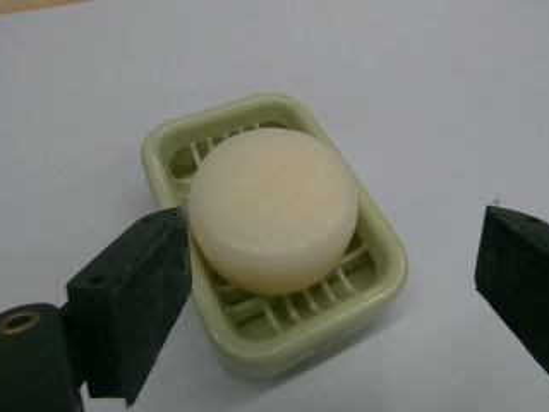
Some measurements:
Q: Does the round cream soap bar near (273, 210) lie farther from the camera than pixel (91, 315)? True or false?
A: True
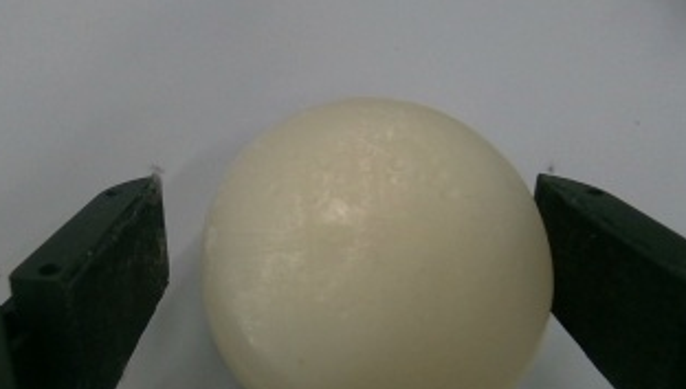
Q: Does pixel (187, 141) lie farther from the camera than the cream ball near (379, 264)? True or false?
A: True
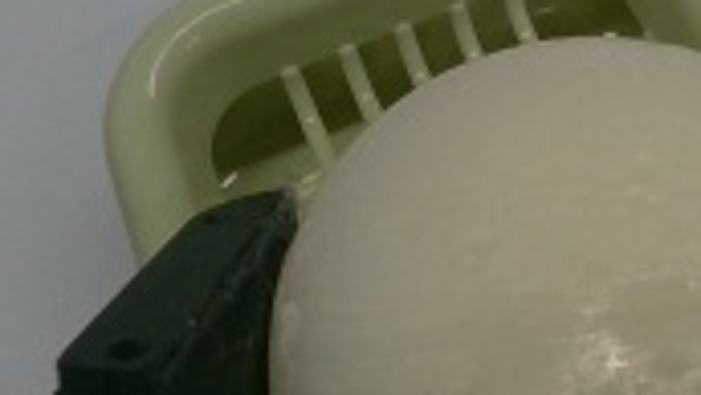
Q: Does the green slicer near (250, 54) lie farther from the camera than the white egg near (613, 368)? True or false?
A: True
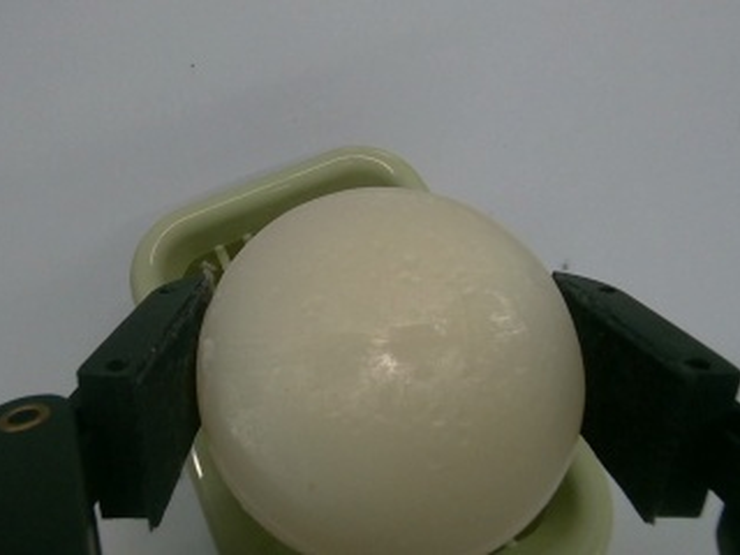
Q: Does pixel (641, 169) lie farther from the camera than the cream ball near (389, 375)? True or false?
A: True
